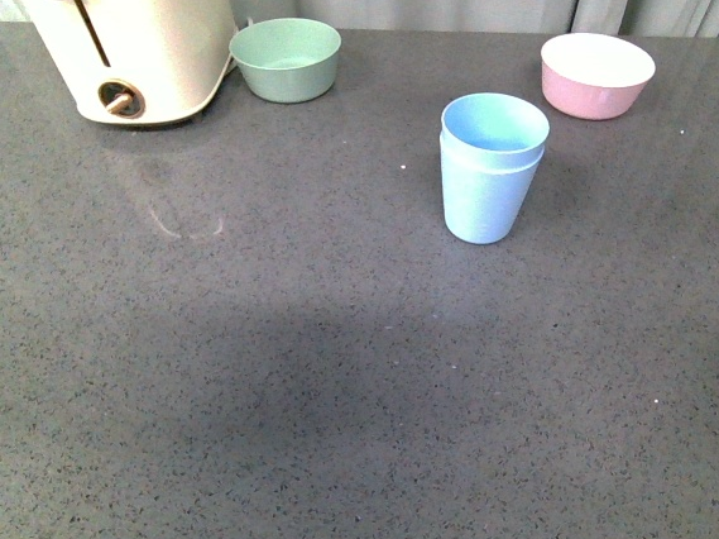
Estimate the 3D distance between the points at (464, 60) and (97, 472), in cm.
58.2
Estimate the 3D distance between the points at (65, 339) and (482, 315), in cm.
30.2
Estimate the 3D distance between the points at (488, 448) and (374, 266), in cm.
16.9
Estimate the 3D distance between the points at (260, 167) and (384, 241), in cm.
16.2
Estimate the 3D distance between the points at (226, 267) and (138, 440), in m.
0.148
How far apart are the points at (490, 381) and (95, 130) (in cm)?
48.2
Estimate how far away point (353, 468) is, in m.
0.300
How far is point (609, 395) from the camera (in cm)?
33.4
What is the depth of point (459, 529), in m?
0.279
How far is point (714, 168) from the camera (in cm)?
49.6
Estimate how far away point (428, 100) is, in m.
0.555
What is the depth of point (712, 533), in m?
0.281
